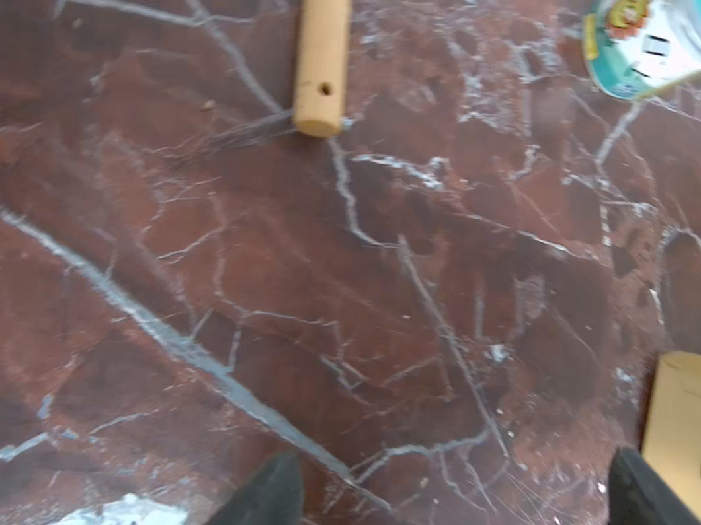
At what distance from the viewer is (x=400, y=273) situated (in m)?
0.25

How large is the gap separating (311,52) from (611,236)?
0.24m

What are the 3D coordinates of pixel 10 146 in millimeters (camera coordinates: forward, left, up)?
(205, 128, 44)

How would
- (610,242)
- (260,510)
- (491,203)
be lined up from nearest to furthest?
(260,510) → (491,203) → (610,242)

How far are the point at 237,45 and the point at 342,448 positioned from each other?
7.63 inches

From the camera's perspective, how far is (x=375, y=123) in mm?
247

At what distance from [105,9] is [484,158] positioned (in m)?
0.20

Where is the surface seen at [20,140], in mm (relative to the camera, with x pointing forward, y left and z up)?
(206, 126, 47)

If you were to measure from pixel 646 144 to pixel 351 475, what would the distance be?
310 mm

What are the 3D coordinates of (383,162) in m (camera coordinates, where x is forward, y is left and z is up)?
(0.248, -0.020, 0.053)

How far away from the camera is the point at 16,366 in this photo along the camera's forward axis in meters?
0.20

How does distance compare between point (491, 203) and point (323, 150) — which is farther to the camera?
point (491, 203)

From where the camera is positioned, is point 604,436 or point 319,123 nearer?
point 319,123

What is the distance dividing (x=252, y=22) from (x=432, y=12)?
107 millimetres

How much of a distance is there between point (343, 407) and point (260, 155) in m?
0.12

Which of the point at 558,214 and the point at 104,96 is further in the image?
the point at 558,214

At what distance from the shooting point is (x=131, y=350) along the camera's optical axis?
8.42 inches

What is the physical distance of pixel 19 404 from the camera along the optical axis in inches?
8.04

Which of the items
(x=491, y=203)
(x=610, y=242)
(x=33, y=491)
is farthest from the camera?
(x=610, y=242)

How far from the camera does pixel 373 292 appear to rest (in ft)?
0.80

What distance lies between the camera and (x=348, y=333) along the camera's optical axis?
0.24 meters

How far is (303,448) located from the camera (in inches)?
9.11

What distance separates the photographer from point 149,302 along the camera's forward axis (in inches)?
8.51
